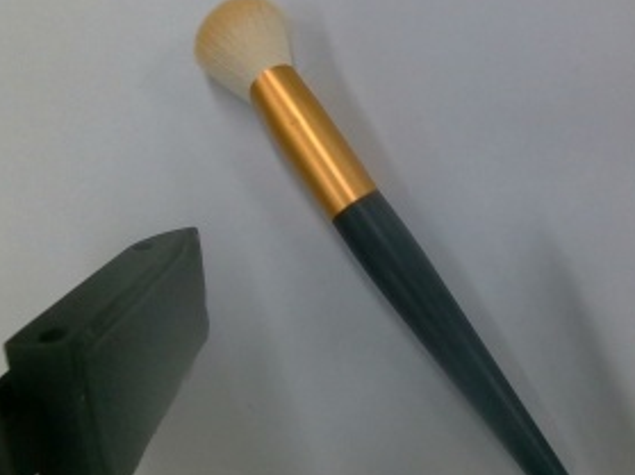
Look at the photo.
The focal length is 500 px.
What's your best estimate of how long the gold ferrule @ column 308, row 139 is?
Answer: Physically, the gold ferrule @ column 308, row 139 is about 0.044 m in length.
